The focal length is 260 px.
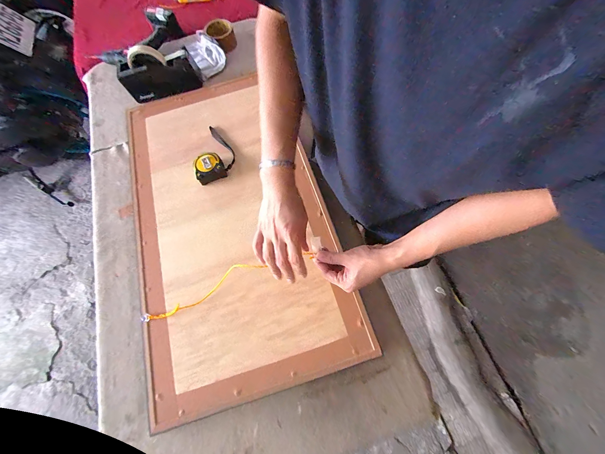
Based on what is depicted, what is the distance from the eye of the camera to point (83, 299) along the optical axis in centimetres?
132.8

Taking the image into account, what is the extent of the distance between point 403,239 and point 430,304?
3.300 ft

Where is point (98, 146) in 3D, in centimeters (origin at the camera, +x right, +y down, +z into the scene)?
(-56.9, -22.6, 72.1)

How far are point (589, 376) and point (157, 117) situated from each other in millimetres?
2101

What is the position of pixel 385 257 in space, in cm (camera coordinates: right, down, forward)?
(13.0, 4.7, 40.7)

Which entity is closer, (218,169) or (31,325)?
(218,169)

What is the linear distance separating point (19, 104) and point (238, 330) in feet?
4.78

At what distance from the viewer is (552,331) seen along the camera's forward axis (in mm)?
1191

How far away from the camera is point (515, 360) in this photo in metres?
1.19

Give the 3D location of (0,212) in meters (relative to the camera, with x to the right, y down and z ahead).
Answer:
(-1.735, -0.083, 1.482)

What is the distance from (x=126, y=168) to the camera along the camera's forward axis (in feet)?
2.27

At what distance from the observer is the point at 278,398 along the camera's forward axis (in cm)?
48.1

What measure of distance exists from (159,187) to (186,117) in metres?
0.22

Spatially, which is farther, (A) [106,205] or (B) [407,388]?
(A) [106,205]

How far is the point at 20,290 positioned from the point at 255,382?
168.7 cm

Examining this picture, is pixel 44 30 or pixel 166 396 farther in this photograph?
pixel 44 30

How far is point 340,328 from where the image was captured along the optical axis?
491mm

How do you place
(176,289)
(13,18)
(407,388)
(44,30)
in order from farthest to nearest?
(44,30) → (13,18) → (176,289) → (407,388)

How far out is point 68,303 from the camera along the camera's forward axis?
4.348ft

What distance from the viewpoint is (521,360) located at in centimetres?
118.0

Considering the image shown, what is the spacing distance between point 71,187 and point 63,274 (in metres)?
0.53

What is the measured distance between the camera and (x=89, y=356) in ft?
4.11

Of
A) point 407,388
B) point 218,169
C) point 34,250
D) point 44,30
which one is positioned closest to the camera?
point 407,388
